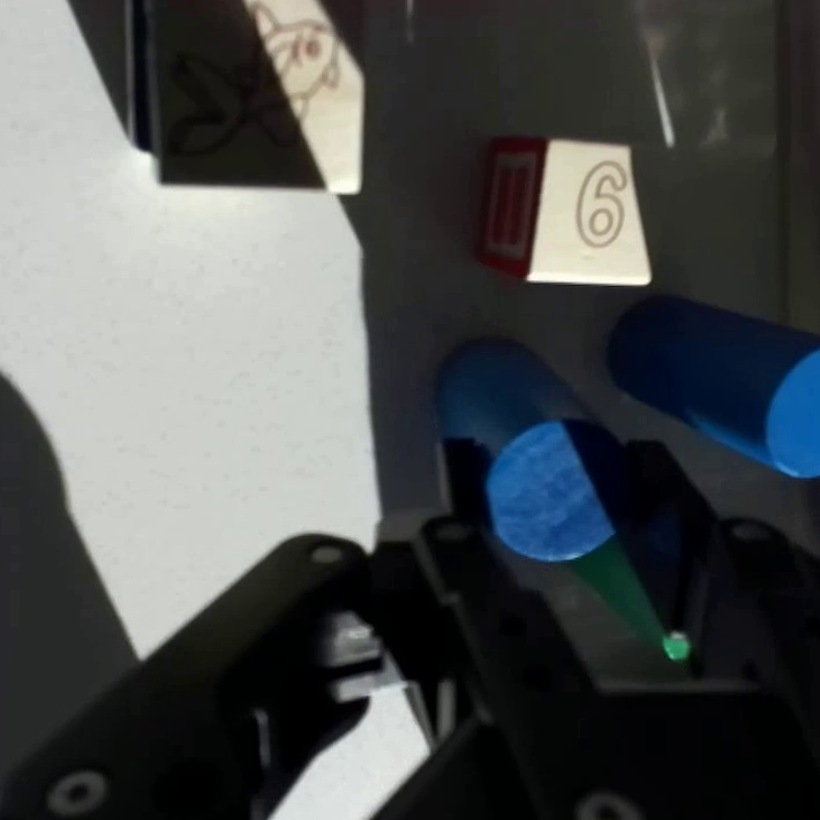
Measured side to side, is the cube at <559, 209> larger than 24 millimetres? Yes.
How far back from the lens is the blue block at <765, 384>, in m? Roughly 0.172 metres.
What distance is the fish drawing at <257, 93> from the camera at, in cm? Maybe 12.2 centimetres.
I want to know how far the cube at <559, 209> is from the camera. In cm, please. 17.5 centimetres, roughly.
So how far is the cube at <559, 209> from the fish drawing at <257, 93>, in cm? Around 7.5 centimetres.
